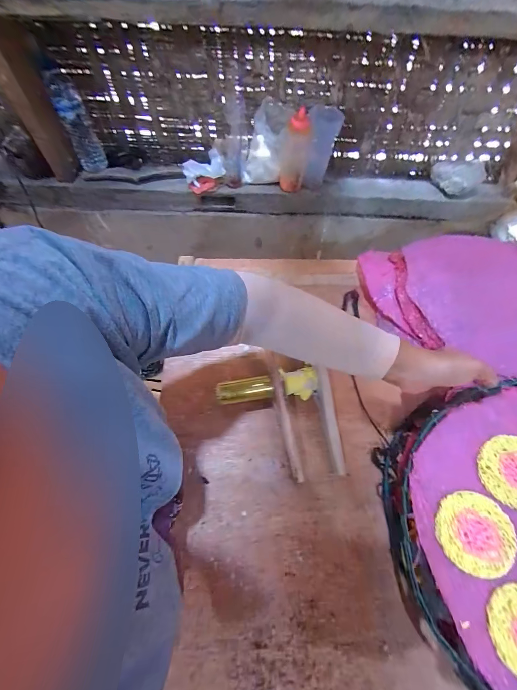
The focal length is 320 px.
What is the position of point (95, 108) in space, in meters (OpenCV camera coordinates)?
(-0.380, -0.552, 0.739)

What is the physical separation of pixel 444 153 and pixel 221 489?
3.095 ft

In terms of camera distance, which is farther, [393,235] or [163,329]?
[393,235]

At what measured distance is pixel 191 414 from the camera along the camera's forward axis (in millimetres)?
491

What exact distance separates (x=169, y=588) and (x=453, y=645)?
0.932 ft

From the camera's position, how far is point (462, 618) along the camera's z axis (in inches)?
12.43

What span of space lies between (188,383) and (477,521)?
41.3 cm

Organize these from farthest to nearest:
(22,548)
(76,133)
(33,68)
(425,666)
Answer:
(76,133) > (33,68) > (425,666) > (22,548)

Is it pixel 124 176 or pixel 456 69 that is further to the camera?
pixel 124 176

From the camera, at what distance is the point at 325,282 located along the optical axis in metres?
0.616

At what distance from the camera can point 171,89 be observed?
71.3 centimetres

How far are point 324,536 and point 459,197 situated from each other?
0.851m

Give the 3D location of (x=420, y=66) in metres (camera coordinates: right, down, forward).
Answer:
(0.333, -0.574, 0.652)

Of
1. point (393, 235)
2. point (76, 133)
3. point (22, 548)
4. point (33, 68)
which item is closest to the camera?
point (22, 548)

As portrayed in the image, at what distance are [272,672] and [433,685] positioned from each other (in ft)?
0.591

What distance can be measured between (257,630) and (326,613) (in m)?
0.086

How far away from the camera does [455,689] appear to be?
355mm

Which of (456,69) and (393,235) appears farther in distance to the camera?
(393,235)

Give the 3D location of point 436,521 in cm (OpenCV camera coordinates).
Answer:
(20.2, 20.1, 35.9)

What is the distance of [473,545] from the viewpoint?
0.341 m

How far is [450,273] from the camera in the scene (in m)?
0.566

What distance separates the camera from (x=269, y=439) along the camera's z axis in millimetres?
479

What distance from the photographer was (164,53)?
25.82 inches
